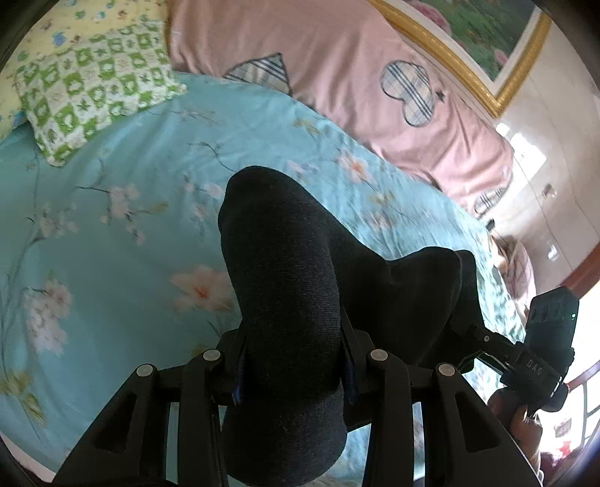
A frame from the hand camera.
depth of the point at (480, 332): 14.3 centimeters.
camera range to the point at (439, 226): 50.5 centimeters.
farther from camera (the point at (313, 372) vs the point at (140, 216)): The point at (140, 216).
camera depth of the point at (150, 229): 21.5 centimeters.
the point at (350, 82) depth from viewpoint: 43.8 centimeters.
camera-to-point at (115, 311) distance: 15.2 centimeters.
